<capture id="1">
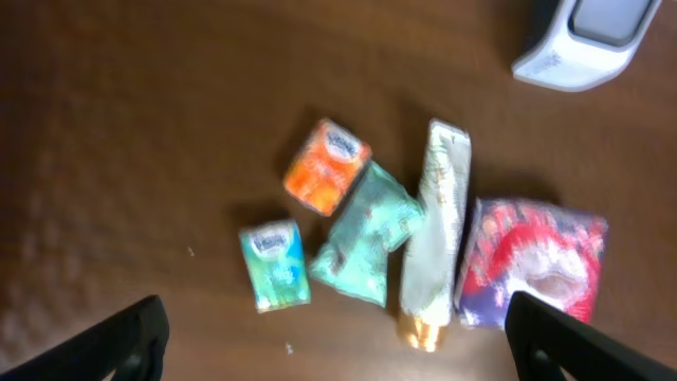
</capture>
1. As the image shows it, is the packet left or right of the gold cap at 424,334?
left
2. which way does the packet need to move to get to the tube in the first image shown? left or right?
right
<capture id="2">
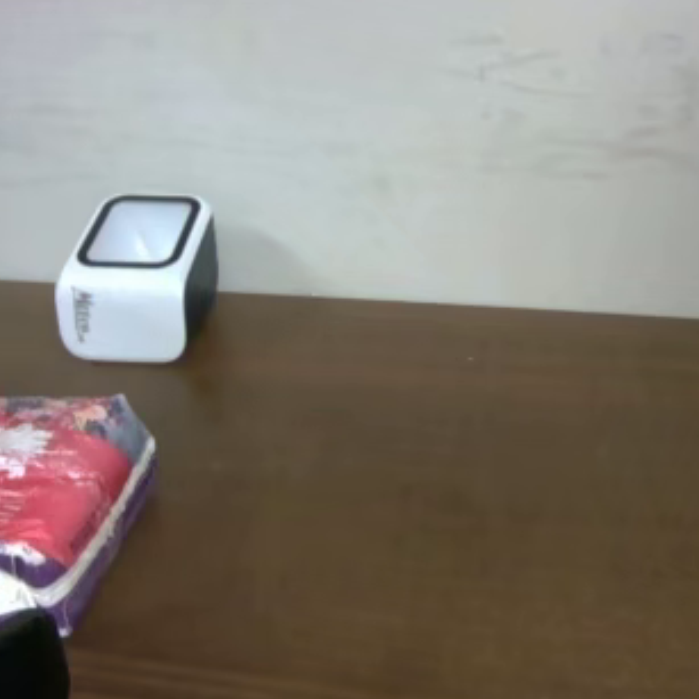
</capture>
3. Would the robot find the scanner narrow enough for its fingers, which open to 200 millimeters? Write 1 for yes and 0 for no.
1
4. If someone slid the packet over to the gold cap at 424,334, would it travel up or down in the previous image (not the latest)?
down
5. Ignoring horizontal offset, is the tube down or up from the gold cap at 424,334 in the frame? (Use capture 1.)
up
